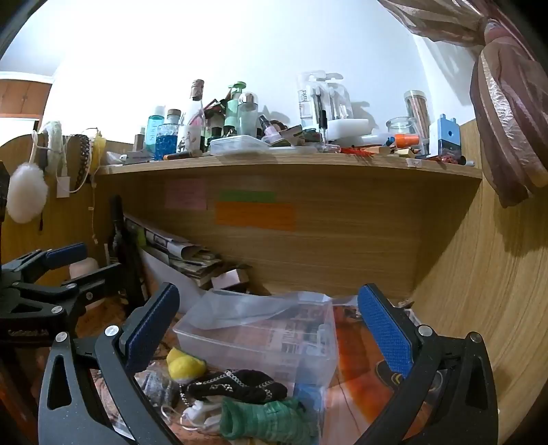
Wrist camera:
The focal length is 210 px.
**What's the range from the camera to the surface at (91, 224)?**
38.1 cm.

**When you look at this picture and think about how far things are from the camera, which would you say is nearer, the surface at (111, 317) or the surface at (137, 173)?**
The surface at (111, 317).

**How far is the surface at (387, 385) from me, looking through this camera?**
22.5 cm.

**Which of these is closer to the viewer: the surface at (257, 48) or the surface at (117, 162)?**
The surface at (117, 162).

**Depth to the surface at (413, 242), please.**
41.5 cm.

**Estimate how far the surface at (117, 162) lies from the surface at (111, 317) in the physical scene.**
36.4 cm.

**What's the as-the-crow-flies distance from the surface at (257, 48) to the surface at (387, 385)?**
83.4 cm.

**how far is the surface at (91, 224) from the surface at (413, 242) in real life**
77.9 cm.

